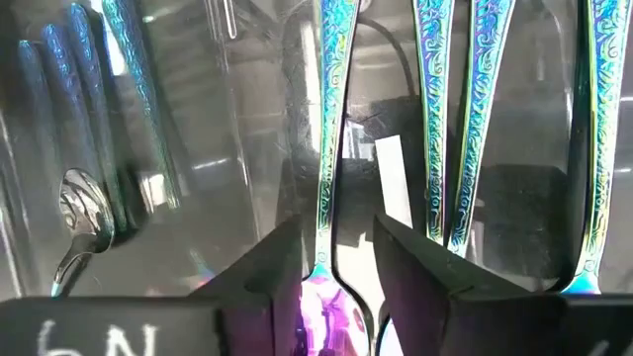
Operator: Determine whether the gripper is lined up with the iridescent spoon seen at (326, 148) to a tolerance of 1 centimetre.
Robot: no
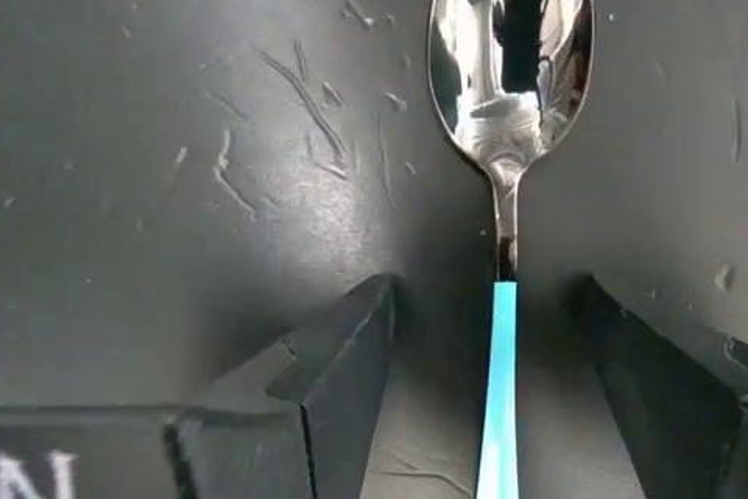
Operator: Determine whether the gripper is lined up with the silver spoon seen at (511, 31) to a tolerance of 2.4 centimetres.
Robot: no
